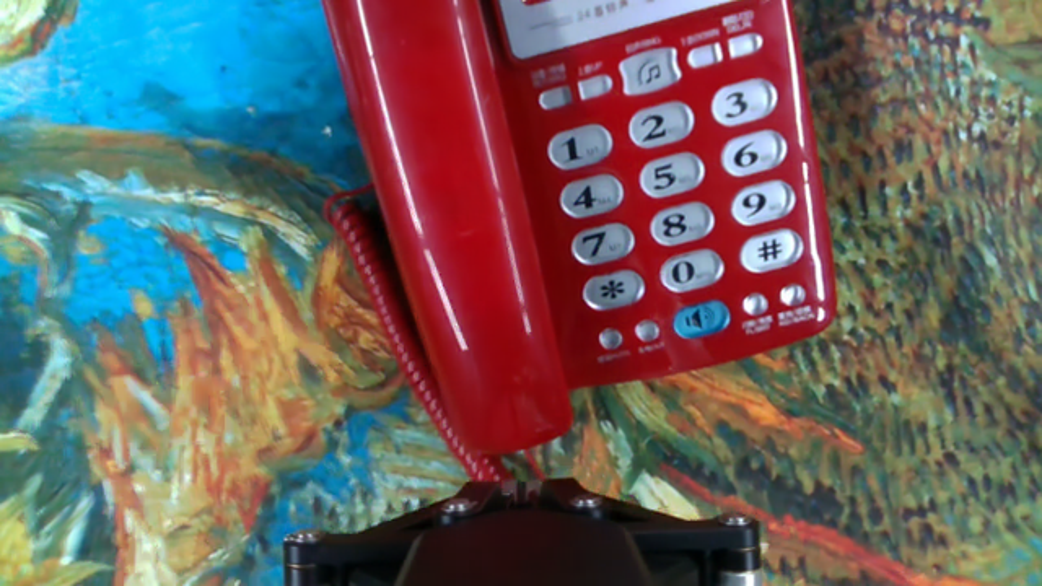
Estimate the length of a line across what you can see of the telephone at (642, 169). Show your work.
Actual size ≈ 15.9 cm
Opposite edges: (389, 233), (811, 128)
Size in the image = √((811 - 389)² + (233 - 128)²) = 435 px
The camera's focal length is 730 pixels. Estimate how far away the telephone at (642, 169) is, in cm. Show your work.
Depth = focal length × actual size / size in the image = 730 × 15.9 / 435 = 26.7 cm
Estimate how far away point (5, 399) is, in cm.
33.1
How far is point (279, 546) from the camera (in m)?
0.325
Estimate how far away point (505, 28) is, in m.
0.261
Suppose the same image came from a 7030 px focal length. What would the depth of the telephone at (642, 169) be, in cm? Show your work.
Depth = focal length × actual size / size in the image = 7030 × 15.9 / 435 = 257.0 cm
